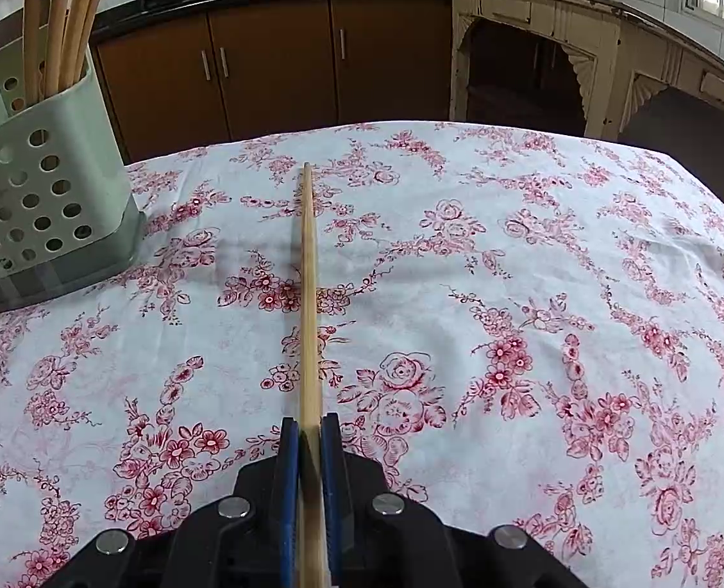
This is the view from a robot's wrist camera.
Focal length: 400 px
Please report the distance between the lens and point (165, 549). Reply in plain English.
From where the picture was taken, point (165, 549) is about 5.8 centimetres away.

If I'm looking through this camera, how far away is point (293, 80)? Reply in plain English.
In camera coordinates, point (293, 80) has a depth of 116.7 centimetres.

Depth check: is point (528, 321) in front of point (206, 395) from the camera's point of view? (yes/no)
no

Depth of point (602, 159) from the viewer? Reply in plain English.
The z-distance from the camera to point (602, 159) is 32.1 centimetres.

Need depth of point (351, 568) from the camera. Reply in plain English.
The range from the camera to point (351, 568) is 5.7 centimetres.

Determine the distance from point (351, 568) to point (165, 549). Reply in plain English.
The straight-line distance between point (351, 568) and point (165, 549) is 3.7 centimetres.

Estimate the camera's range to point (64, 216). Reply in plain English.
The estimated depth of point (64, 216) from the camera is 15.4 centimetres.

